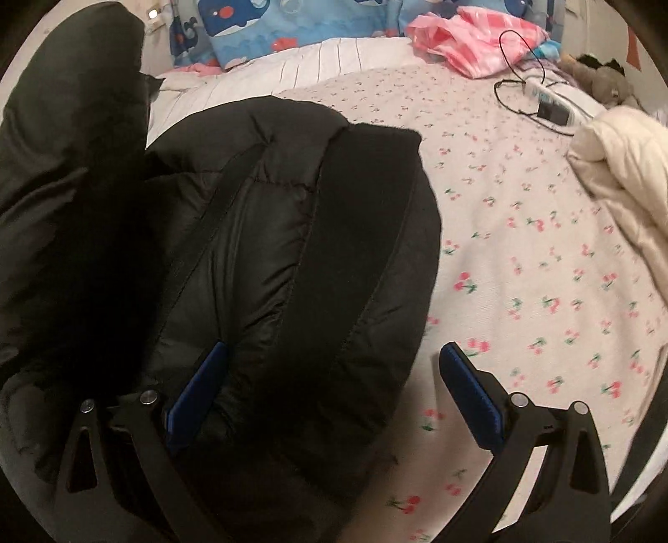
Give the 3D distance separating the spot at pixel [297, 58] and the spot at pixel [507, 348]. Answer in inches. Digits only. 35.5
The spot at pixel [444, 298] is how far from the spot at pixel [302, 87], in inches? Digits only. 23.4
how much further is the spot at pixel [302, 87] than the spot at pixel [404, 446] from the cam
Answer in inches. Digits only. 15.3
